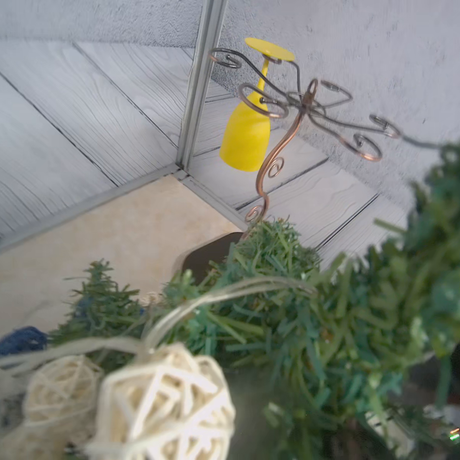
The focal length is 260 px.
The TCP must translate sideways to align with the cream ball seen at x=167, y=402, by 1.8cm to the left.
